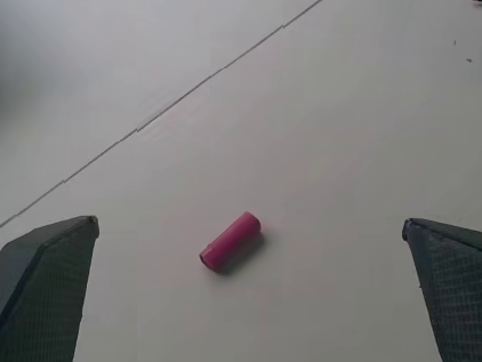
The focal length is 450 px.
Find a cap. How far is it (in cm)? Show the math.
Position in the image: (230, 241)
Opposite edges: (205, 265), (256, 217)
Span in the image = sqrt((256 - 205)^2 + (265 - 217)^2) = 70 px
Real span: about 3.4 cm
Depth = focal length * real span / span in the image = 450 * 3.4 / 70 = 21.9 cm
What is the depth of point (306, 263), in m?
0.204
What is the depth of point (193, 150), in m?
0.255
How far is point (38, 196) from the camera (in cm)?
24.6
